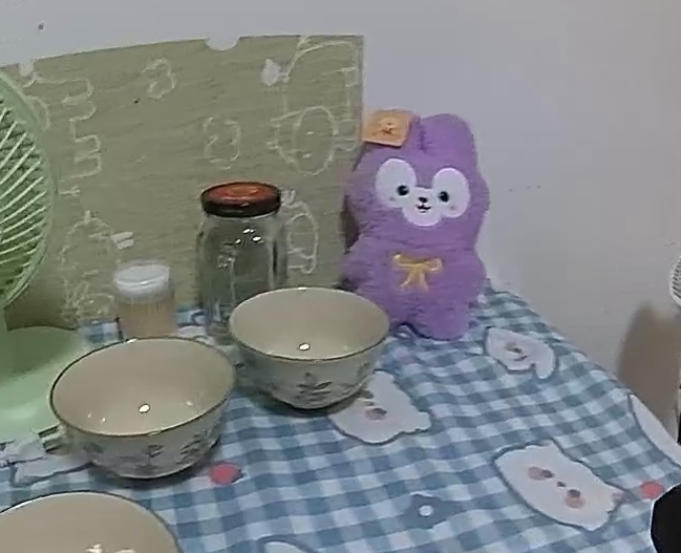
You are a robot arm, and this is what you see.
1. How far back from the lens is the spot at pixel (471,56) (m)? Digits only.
0.678
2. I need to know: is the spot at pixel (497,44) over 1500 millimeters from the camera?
no
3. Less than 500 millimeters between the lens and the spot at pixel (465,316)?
no
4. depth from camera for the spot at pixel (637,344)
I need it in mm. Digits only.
937
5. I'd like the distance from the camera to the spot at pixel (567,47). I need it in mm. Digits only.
712
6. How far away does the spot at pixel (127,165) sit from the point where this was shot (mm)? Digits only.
598
